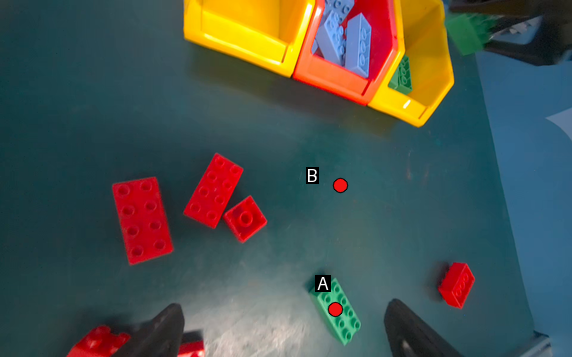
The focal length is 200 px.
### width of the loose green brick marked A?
3.4 centimetres.

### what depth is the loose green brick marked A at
22.9 centimetres.

